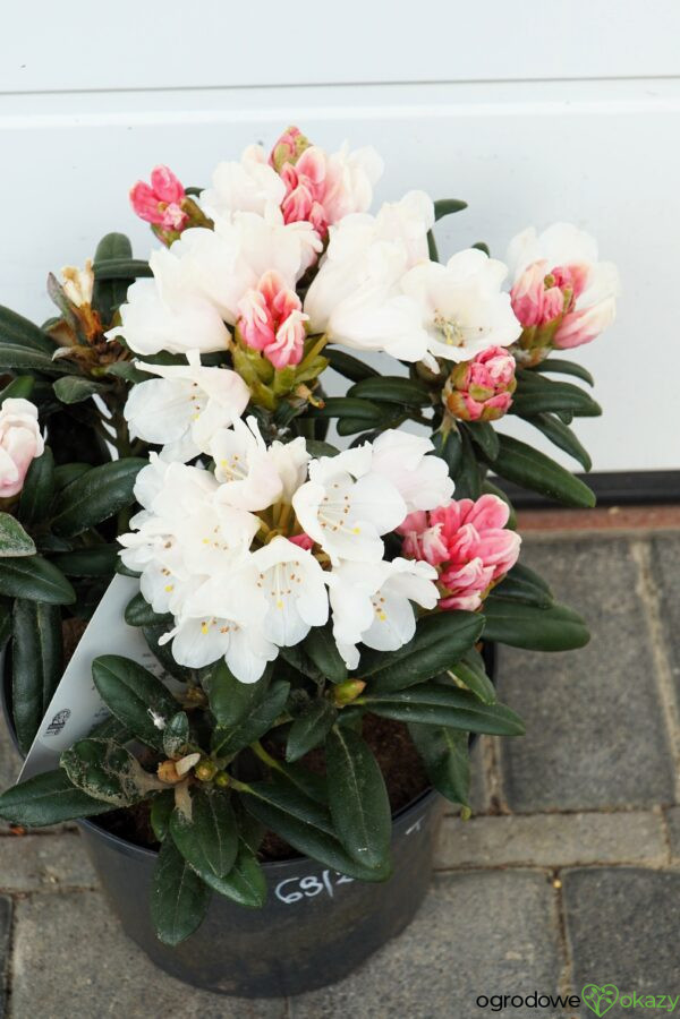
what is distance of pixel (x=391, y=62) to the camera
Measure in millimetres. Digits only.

1106

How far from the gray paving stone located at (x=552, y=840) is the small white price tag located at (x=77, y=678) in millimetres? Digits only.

463

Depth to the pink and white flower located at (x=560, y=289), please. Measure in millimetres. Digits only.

982

